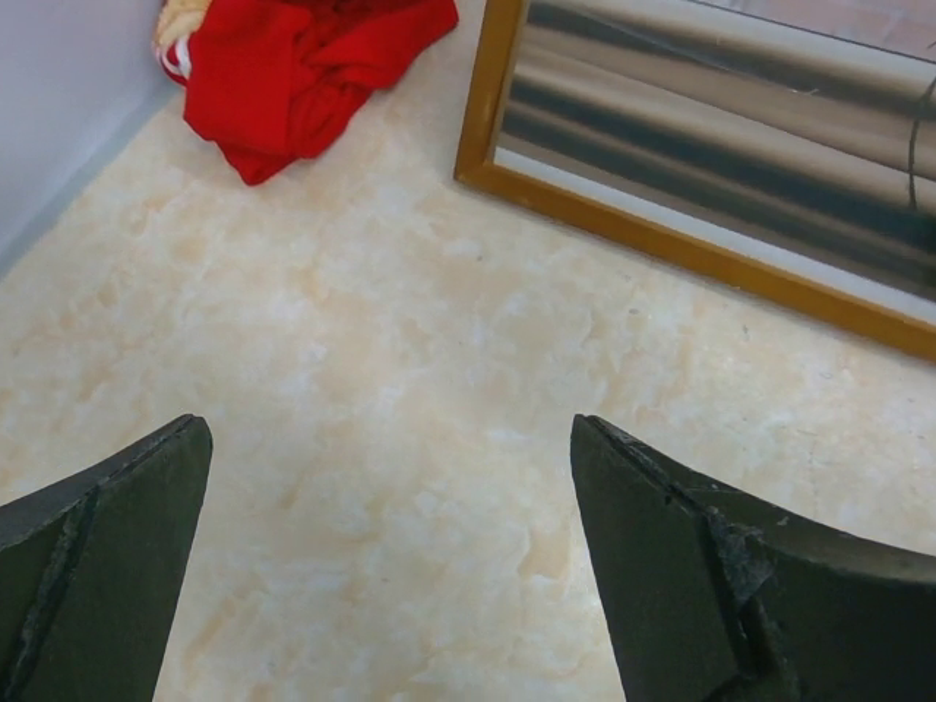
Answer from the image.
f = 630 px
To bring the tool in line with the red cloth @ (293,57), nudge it left.
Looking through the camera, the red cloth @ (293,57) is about 44.8 cm away.
